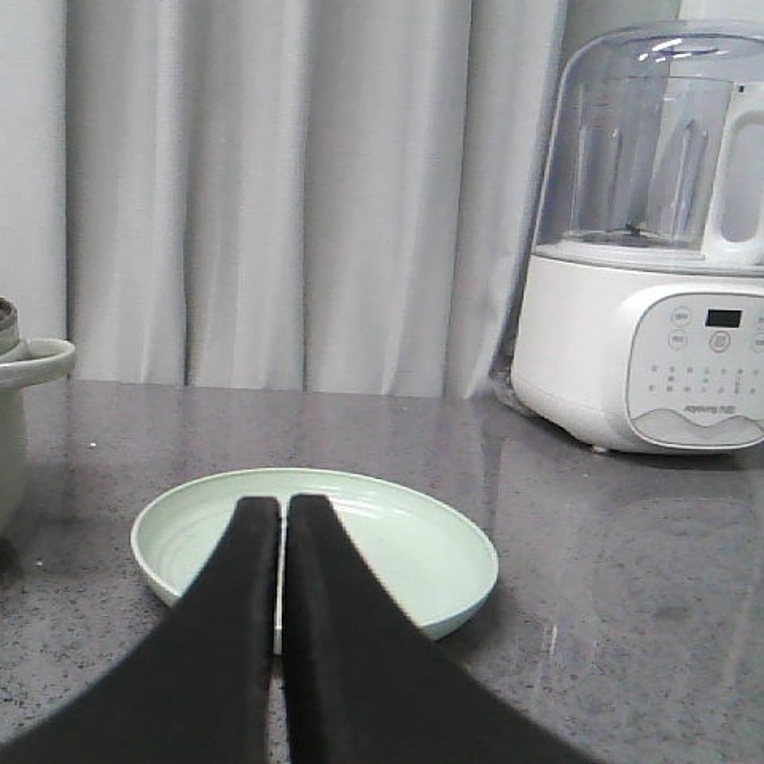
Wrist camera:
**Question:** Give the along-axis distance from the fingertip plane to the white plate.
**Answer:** 10.9 inches

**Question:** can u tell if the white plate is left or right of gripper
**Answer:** right

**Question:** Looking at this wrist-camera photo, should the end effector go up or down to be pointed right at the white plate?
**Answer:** down

